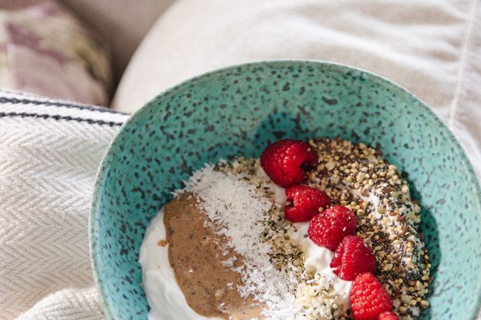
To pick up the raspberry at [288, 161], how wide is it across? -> 20 millimetres
